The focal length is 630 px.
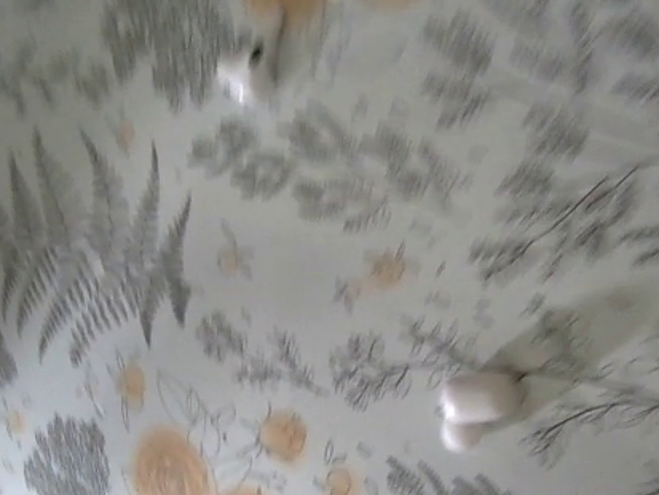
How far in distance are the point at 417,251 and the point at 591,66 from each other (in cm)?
7.1

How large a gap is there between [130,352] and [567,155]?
18.1cm

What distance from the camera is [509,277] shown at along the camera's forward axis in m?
0.179

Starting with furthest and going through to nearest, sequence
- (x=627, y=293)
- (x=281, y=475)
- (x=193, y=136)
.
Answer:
(x=193, y=136) → (x=281, y=475) → (x=627, y=293)

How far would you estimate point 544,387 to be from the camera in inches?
6.78

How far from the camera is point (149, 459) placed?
245 mm

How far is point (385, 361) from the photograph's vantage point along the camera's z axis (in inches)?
7.76

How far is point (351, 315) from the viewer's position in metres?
0.204

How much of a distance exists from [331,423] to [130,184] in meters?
0.128

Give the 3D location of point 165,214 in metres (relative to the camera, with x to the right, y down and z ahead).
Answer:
(-0.064, -0.012, 0.247)

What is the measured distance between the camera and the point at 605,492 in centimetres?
16.2

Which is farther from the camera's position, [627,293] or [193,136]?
[193,136]

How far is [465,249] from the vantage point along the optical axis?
0.611 ft

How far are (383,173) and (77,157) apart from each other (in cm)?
14.5

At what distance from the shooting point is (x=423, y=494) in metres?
0.188

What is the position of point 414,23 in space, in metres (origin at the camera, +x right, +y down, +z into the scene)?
(0.027, -0.070, 0.199)

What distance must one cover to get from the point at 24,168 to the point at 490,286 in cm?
22.1

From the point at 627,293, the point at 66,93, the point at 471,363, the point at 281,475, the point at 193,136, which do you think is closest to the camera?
the point at 627,293

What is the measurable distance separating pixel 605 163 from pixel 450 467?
0.324 ft

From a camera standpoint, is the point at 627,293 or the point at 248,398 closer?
the point at 627,293

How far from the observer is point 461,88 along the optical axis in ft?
0.622

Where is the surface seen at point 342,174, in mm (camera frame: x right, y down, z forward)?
(4, -24, 209)
